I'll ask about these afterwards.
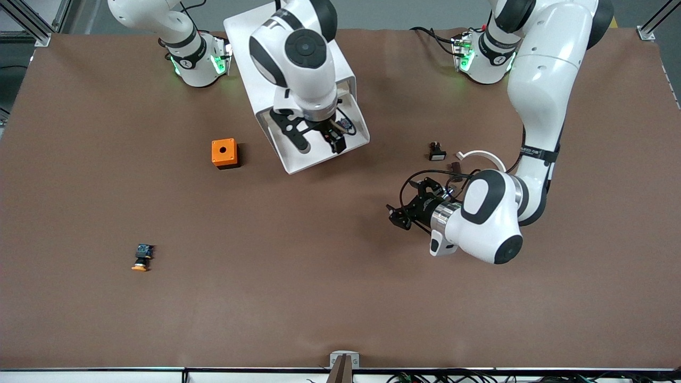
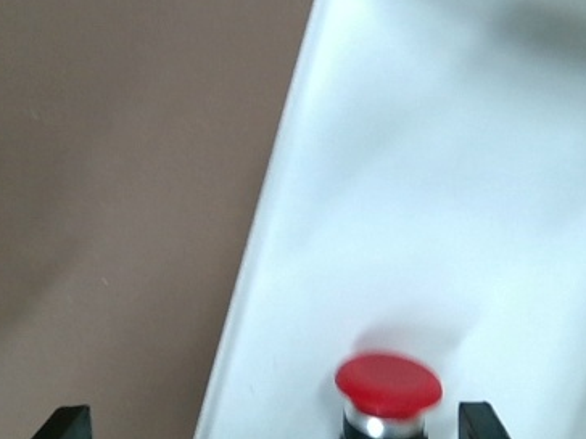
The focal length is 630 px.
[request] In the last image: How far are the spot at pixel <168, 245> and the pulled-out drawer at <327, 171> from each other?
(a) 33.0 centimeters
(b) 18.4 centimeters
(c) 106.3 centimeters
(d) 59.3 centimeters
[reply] (b) 18.4 centimeters
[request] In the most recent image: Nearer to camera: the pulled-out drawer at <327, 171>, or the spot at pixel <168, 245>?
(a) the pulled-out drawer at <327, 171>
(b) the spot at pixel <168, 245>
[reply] (a) the pulled-out drawer at <327, 171>
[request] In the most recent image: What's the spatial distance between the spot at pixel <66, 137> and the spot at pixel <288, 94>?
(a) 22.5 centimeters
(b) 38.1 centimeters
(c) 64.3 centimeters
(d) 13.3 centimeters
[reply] (d) 13.3 centimeters
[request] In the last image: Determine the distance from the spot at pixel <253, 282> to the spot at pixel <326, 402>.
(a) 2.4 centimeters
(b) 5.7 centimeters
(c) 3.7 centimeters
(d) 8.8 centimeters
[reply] (b) 5.7 centimeters
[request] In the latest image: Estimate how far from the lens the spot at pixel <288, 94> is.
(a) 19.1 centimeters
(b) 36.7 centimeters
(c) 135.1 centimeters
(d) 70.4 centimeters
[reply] (b) 36.7 centimeters
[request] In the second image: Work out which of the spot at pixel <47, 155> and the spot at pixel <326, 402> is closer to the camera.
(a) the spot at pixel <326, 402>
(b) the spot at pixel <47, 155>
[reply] (a) the spot at pixel <326, 402>
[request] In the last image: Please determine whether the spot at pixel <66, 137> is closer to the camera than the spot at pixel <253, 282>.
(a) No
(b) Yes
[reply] (a) No
